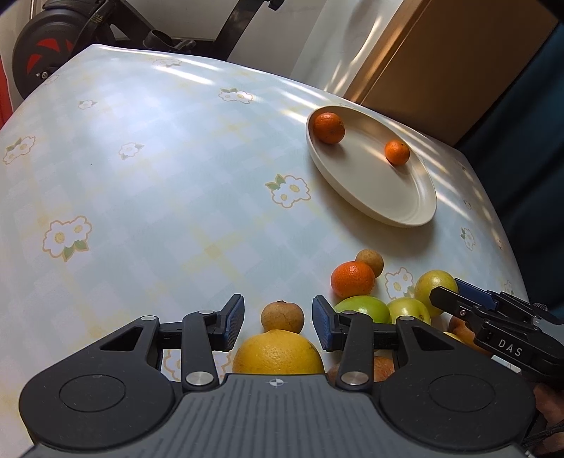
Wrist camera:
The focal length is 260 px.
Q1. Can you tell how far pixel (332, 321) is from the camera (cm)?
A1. 10.7

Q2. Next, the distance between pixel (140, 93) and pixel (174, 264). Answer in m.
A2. 0.232

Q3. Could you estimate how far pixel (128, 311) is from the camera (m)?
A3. 0.155

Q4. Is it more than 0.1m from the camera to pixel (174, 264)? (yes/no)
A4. Yes.

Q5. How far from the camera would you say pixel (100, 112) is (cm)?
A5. 22.5

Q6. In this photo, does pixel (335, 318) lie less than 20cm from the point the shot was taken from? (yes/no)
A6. Yes.

